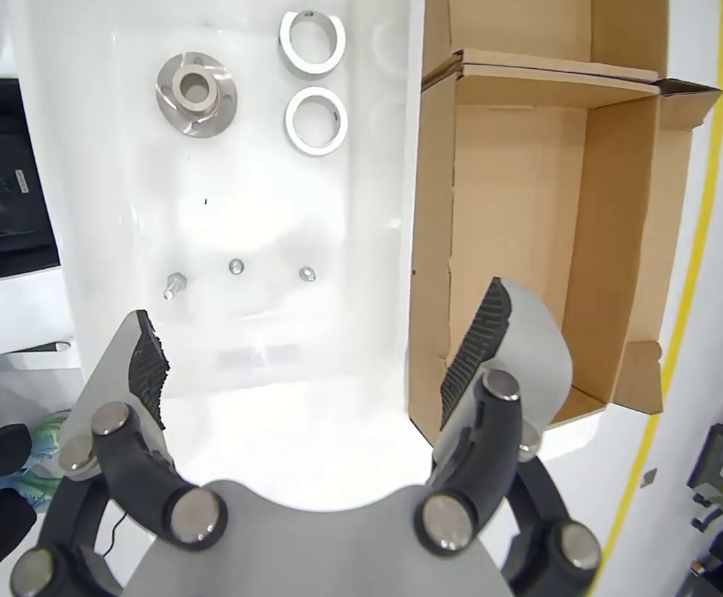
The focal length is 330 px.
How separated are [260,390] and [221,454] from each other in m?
0.079

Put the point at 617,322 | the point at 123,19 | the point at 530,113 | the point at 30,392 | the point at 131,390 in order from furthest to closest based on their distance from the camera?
the point at 30,392 > the point at 617,322 > the point at 530,113 > the point at 123,19 > the point at 131,390

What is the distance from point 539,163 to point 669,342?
1920 mm

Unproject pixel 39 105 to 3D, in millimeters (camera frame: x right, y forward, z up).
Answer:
(-223, 194, 134)

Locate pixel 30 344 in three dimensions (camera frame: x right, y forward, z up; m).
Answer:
(-0.595, 0.521, -0.085)

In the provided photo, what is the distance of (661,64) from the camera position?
290 mm

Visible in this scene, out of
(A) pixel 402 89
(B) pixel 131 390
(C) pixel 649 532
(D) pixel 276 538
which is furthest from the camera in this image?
(C) pixel 649 532

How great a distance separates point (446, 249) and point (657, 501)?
293.0 centimetres

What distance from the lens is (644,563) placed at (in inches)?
95.10

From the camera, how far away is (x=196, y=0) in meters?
0.209

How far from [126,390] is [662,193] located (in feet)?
2.043

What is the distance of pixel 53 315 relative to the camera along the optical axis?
51.7 centimetres

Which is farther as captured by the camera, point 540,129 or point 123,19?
point 540,129

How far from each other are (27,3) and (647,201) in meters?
0.518

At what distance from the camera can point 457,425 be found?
82 millimetres

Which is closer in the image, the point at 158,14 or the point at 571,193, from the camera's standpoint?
the point at 158,14

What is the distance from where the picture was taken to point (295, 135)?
0.243 m

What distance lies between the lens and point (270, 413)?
32.0cm

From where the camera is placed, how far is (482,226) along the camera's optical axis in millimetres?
339

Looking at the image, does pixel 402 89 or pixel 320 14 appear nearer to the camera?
pixel 320 14

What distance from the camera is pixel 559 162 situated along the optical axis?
0.351 meters

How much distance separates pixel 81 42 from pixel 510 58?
0.297 metres

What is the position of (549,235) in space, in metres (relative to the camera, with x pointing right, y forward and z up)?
(0.199, 0.371, 0.067)
